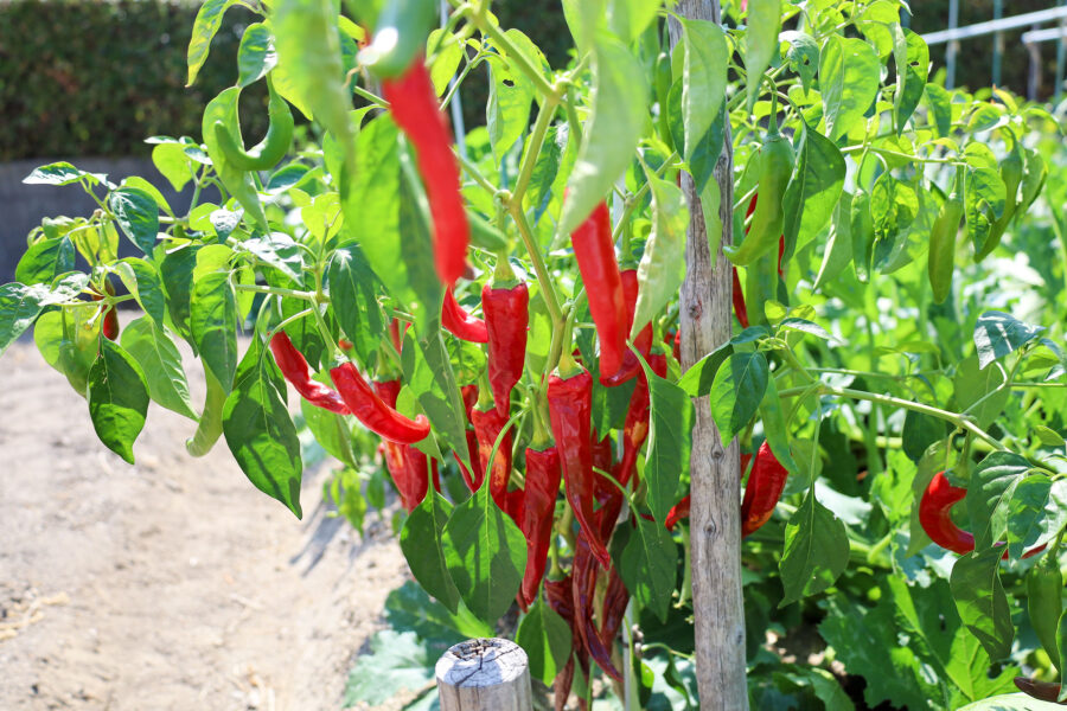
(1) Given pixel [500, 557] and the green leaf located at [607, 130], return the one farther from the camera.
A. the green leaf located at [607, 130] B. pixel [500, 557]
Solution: B
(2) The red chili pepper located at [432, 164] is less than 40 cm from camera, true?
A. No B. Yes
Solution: A
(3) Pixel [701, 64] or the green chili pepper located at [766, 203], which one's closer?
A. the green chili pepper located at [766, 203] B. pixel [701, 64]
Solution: B
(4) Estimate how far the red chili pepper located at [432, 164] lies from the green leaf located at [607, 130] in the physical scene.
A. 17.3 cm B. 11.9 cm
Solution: B
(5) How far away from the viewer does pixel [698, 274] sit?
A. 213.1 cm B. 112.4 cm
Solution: B
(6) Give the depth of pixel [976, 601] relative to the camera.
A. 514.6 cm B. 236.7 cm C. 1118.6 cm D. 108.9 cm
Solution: D
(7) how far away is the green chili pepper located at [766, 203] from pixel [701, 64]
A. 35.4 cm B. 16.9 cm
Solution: B
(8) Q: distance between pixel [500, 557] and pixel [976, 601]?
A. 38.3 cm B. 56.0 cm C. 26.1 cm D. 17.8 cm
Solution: A
